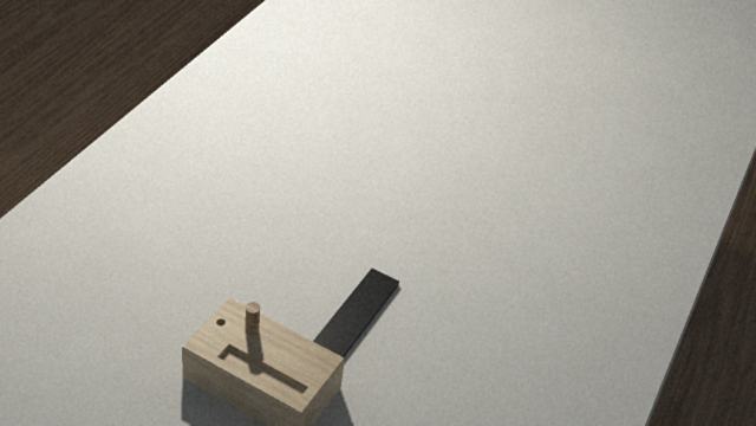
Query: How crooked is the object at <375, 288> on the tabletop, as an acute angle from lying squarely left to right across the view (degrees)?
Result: 61
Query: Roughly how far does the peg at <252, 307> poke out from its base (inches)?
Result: 1
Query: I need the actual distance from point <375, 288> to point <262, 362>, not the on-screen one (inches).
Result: 5
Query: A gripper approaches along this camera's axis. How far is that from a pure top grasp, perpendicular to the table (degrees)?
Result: 47
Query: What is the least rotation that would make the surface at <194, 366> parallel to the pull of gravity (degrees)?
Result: 0
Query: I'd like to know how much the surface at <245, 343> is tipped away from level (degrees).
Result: 1
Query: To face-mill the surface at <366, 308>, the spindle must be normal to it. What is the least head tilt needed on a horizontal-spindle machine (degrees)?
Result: 90
